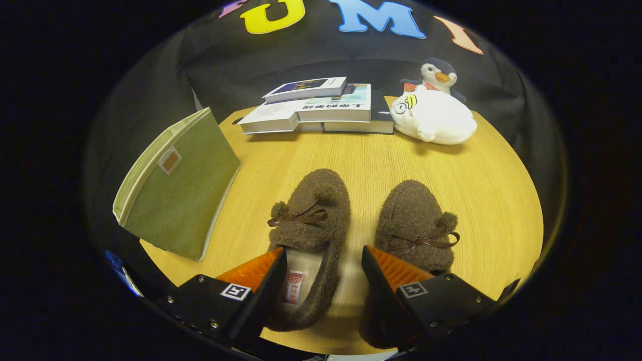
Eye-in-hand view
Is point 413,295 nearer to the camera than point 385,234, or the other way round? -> point 413,295
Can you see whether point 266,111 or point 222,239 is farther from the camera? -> point 266,111
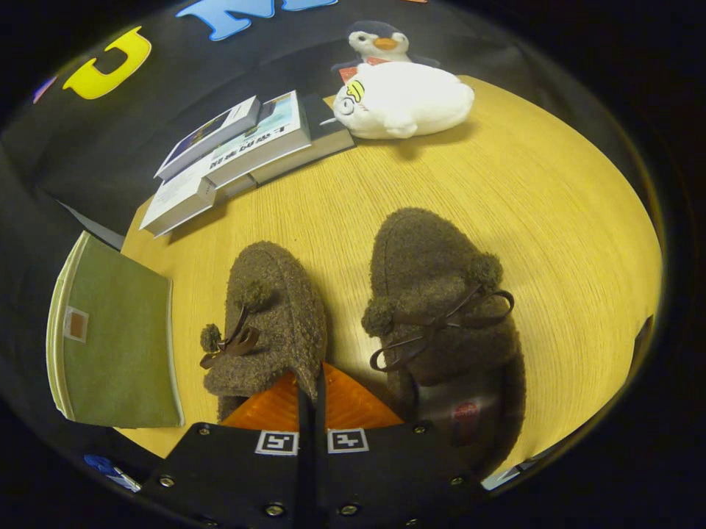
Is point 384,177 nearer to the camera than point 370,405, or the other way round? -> point 370,405
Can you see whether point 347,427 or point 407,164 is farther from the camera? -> point 407,164
